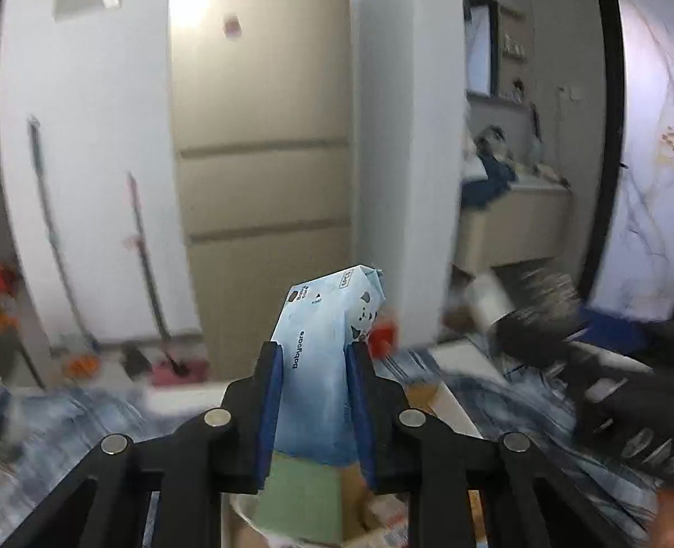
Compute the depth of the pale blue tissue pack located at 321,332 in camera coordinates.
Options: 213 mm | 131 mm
131 mm
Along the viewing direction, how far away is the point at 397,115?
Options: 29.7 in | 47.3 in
47.3 in
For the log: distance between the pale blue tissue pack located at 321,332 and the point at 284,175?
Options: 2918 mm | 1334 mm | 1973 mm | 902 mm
902 mm
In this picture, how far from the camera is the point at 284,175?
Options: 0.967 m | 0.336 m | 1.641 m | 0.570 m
0.967 m
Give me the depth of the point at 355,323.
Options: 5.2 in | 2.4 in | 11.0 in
5.2 in
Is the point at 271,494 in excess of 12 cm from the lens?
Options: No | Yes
Yes
